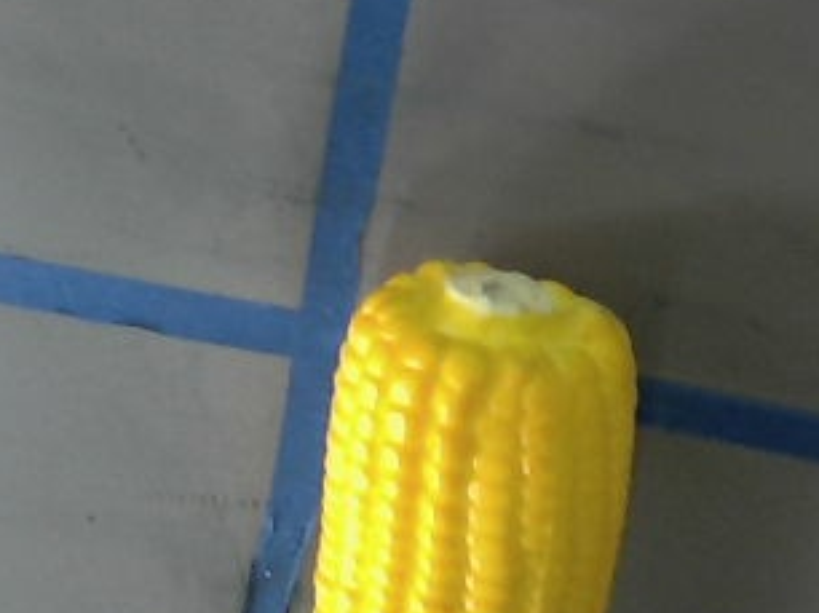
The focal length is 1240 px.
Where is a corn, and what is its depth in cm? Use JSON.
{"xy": [483, 410], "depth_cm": 19.2}
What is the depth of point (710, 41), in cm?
21.3
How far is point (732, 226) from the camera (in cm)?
22.4
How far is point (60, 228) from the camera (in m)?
0.228
